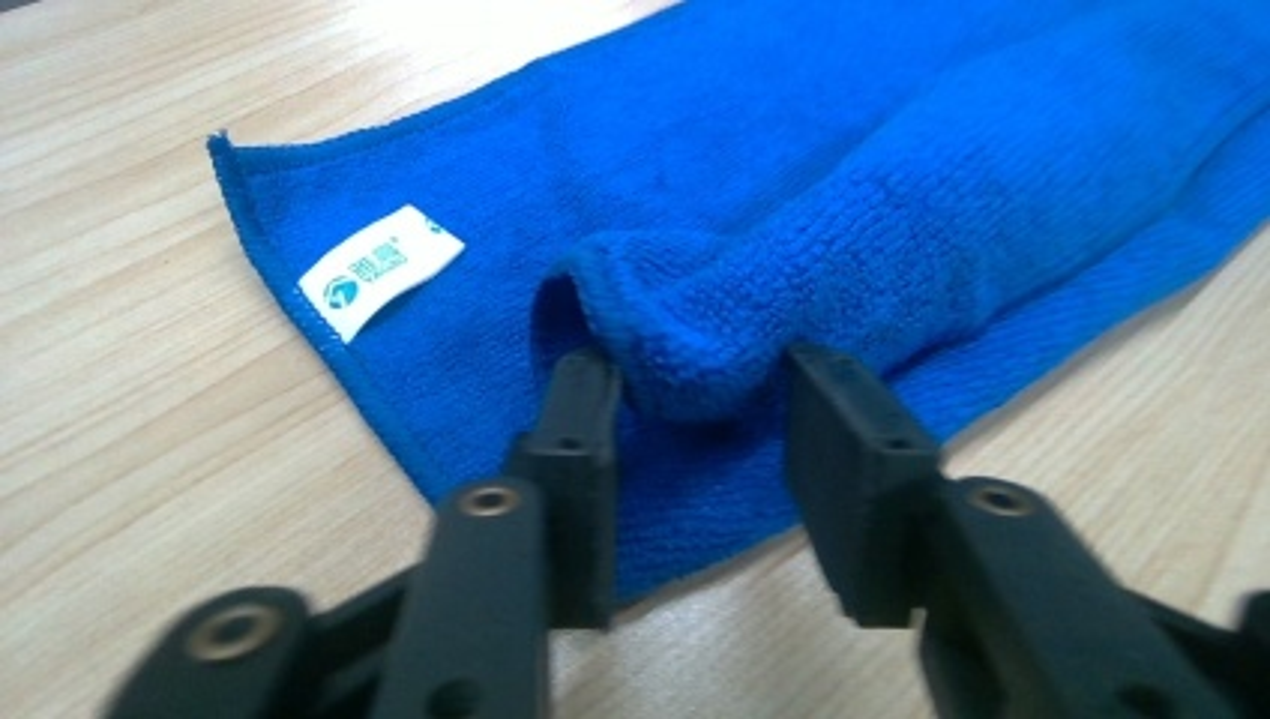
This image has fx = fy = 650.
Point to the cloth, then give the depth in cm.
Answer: <900, 181>, 12.2 centimetres
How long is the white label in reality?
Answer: 3.5 centimetres
